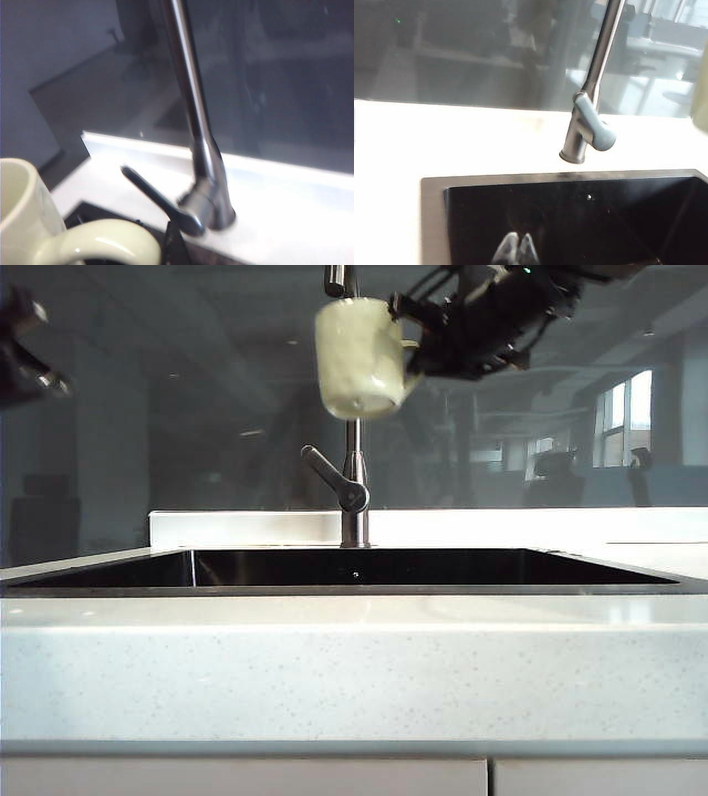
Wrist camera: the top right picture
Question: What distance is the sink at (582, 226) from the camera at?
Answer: about 48.2 centimeters

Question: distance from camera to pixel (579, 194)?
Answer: about 45.2 centimeters

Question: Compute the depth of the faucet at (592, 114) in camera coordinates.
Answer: about 40.8 centimeters

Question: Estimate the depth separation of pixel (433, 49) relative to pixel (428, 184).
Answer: about 9.3 centimeters

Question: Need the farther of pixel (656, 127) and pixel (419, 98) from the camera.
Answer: pixel (656, 127)

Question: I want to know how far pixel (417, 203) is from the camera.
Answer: about 34.1 centimeters

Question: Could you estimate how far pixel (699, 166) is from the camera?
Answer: about 58.5 centimeters

